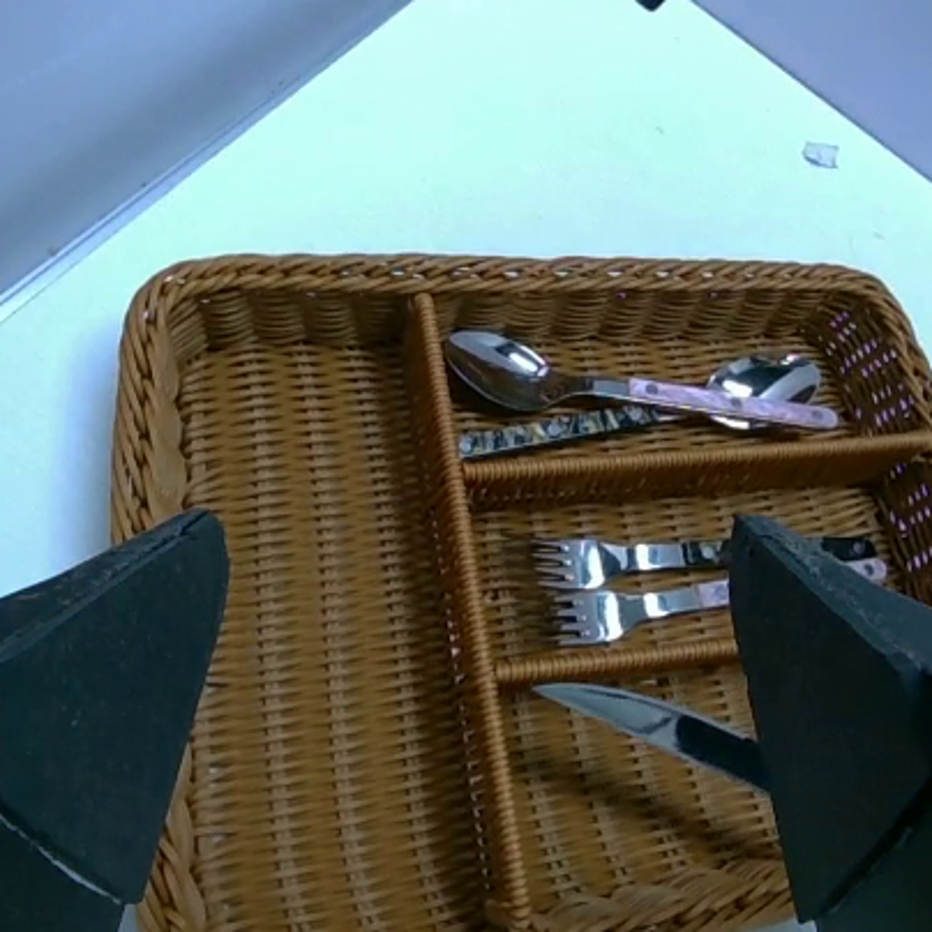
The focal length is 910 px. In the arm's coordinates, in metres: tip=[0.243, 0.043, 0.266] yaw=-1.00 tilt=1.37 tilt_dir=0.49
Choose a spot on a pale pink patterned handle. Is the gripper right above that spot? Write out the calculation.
Pale pink patterned handle: pixel (674, 397)
Spot straight below the gripper: (292, 740)
Offset right in the picture: about 0.170 m
Offset up in the picture: about 0.170 m
Picture right, in the arm's axes = (cos(yaw), sin(yaw)) = (cos(-1.00), sin(-1.00)) = (0.540, -0.841)
Picture up, in the arm's axes = (-sin(yaw), cos(yaw)) = (0.841, 0.540)
Move = offset right * picture right + offset up * picture up = 0.170 * (0.540, -0.841) + 0.170 * (0.841, 0.540) = (0.235, -0.051) m
New position = tip + move = (0.243, 0.043) + (0.235, -0.051) = (0.478, -0.008) m
Length of the move = sqrt(0.235^2 + (-0.051)^2) = 0.240 m
Lined up (within 0.02 m)? 0.240 >= 0.02, so no
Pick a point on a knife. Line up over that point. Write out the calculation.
Knife: pixel (644, 720)
Spot straight below the gripper: (292, 740)
Offset right in the picture: about 0.133 m
Offset up in the picture: about 0.007 m
Picture right, in the arm's axes = (cos(yaw), sin(yaw)) = (cos(-1.00), sin(-1.00)) = (0.540, -0.841)
Picture up, in the arm's axes = (-sin(yaw), cos(yaw)) = (0.841, 0.540)
Move = offset right * picture right + offset up * picture up = 0.133 * (0.540, -0.841) + 0.007 * (0.841, 0.540) = (0.078, -0.108) m
New position = tip + move = (0.243, 0.043) + (0.078, -0.108) = (0.321, -0.065) m
Length of the move = sqrt(0.078^2 + (-0.108)^2) = 0.133 m
Lined up to begin with (within 0.02 m)? 0.133 >= 0.02, so no
